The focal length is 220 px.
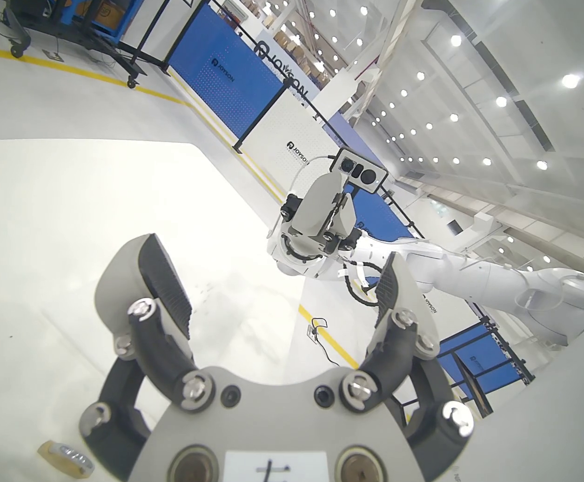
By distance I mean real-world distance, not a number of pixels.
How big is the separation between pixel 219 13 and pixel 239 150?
174.6 cm

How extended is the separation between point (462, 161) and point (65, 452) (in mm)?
7710

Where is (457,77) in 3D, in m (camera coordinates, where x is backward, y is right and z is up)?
(-4.236, 3.273, 3.220)

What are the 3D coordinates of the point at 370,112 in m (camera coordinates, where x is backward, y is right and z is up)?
(-6.468, 2.271, 3.743)

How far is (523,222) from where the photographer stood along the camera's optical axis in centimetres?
460.2

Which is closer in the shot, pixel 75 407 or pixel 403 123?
pixel 75 407

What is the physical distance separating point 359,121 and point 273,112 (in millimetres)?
4663

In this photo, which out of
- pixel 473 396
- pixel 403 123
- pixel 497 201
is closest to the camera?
pixel 473 396

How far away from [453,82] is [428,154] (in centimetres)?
233.4

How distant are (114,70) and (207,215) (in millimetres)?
2729

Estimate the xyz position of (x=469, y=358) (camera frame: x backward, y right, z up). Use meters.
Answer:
(-3.140, 2.573, -1.698)

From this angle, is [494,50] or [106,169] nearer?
[106,169]

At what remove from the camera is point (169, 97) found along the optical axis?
2.61 m

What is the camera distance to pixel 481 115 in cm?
444.3

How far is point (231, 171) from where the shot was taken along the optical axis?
2.72m

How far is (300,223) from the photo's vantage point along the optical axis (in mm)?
248

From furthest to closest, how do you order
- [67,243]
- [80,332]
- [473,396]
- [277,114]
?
[277,114] > [473,396] > [67,243] > [80,332]

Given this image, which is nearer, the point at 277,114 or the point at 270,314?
the point at 270,314

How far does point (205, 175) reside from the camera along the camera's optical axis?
665mm

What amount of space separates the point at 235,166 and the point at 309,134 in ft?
3.53

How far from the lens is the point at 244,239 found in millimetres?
624

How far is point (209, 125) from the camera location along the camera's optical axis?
3.07 metres

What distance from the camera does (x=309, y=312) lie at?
6.817 feet
